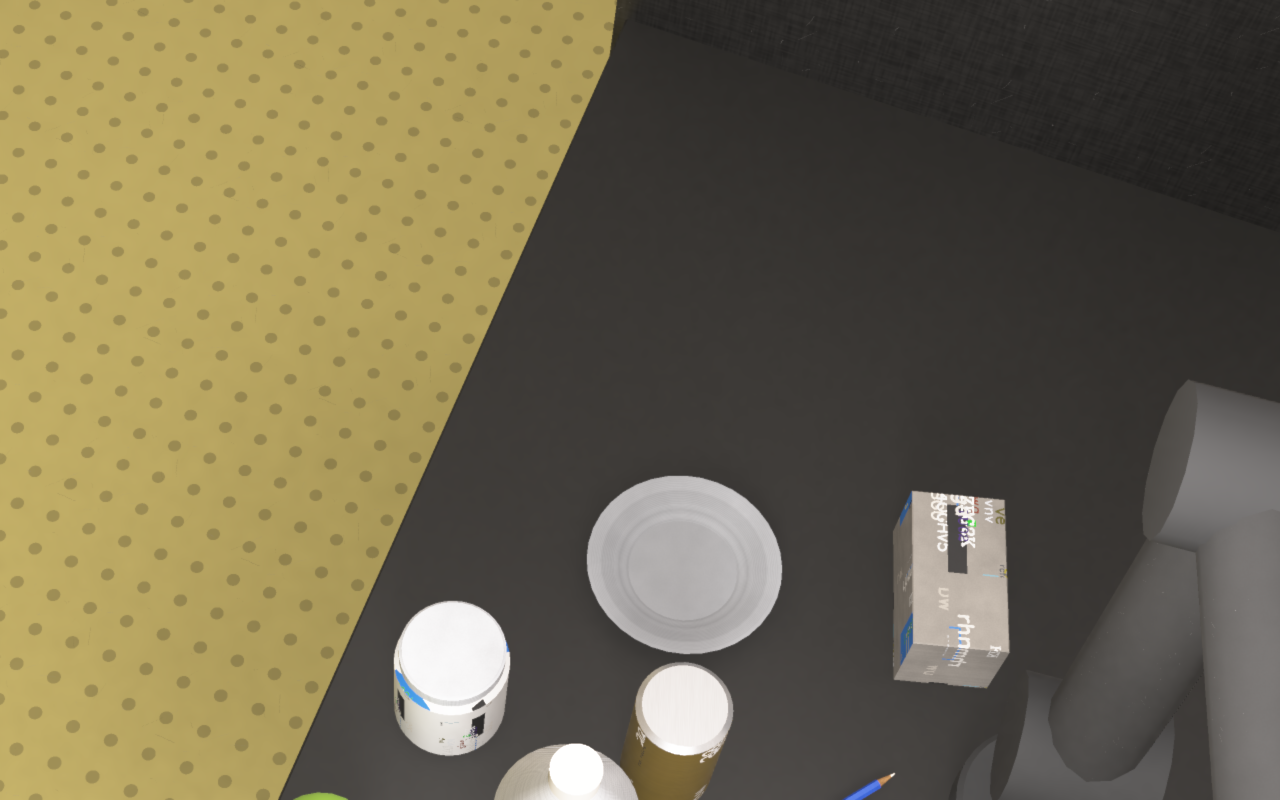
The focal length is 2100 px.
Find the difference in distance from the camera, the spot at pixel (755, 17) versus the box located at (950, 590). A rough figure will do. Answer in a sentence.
Compared with the box located at (950, 590), the spot at pixel (755, 17) is farther from the lens by 0.3 m.

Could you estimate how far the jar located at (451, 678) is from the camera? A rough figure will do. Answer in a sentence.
The camera depth at the jar located at (451, 678) is 1.4 m.

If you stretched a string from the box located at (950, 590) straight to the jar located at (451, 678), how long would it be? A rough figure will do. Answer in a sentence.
The 3D distance between the box located at (950, 590) and the jar located at (451, 678) comes to 0.4 m.

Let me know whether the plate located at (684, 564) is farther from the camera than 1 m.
yep

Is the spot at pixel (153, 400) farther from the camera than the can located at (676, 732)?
yep

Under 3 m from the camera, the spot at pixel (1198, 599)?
yep

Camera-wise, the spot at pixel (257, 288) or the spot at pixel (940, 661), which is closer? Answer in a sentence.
Measured from the camera, the closer of the spot at pixel (257, 288) and the spot at pixel (940, 661) is the spot at pixel (940, 661).

